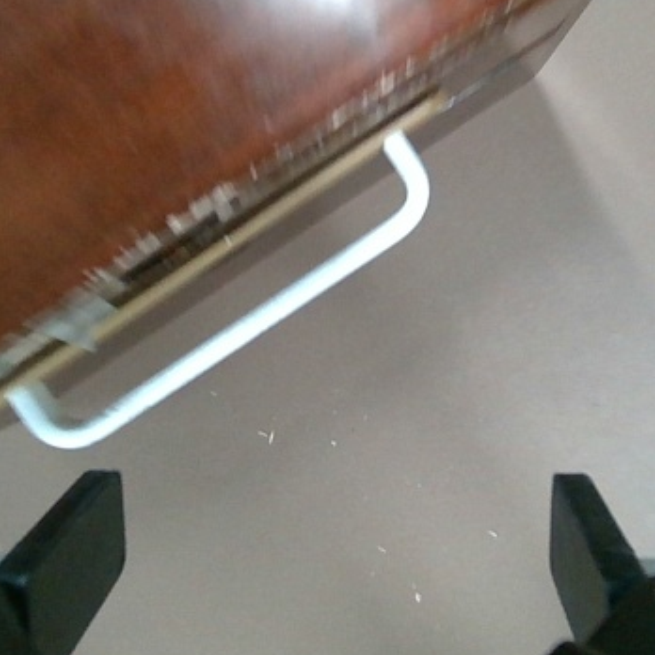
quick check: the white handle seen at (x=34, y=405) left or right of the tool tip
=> left
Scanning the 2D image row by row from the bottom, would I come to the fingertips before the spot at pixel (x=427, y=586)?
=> no
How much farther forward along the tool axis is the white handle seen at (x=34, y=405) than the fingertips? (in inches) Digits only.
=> 3.4
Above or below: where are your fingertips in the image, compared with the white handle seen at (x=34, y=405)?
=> below
